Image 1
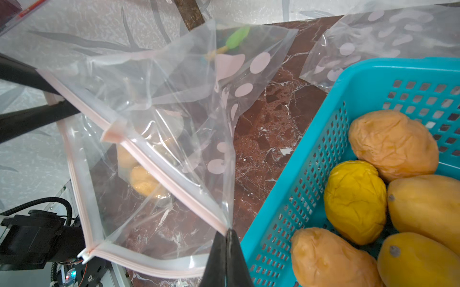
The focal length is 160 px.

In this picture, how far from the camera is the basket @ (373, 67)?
Approximately 18.3 cm

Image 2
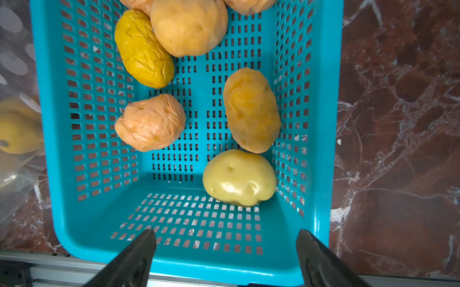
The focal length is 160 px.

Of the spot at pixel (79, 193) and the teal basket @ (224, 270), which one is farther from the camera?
The spot at pixel (79, 193)

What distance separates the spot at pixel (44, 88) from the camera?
Approximately 15.4 cm

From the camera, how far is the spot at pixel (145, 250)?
Approximately 8.4 cm

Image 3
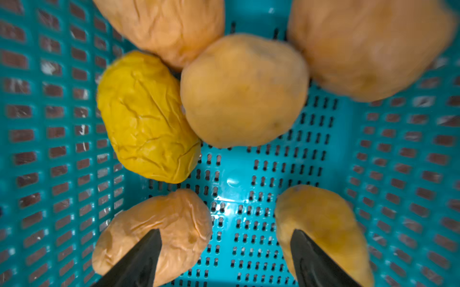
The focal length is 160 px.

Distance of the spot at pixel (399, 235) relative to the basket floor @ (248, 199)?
Approximately 10.9 cm

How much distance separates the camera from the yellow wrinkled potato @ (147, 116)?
Approximately 9.5 cm

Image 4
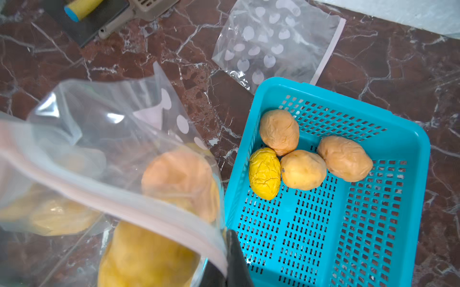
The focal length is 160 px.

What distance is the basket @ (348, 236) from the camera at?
Approximately 28.6 cm

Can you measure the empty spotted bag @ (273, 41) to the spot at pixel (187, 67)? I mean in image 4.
Approximately 19.4 cm

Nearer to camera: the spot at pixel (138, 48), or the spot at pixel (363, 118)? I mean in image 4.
The spot at pixel (363, 118)

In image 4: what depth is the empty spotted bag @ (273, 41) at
Approximately 35.0 cm

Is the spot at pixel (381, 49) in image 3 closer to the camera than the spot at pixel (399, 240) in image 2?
Yes

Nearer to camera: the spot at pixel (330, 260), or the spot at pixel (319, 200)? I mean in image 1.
The spot at pixel (330, 260)

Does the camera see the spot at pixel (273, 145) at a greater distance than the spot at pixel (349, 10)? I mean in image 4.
No

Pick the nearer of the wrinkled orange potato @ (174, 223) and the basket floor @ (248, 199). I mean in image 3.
The wrinkled orange potato

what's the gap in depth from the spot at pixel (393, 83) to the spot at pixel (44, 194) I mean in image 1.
Approximately 36.2 cm

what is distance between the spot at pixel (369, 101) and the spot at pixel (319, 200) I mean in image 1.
Approximately 13.6 cm

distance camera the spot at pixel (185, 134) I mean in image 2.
Approximately 24.8 cm

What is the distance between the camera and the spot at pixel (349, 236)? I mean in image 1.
Approximately 17.6 cm

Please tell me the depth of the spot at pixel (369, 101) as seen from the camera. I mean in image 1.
Approximately 20.6 cm

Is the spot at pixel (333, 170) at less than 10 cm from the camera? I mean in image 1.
No

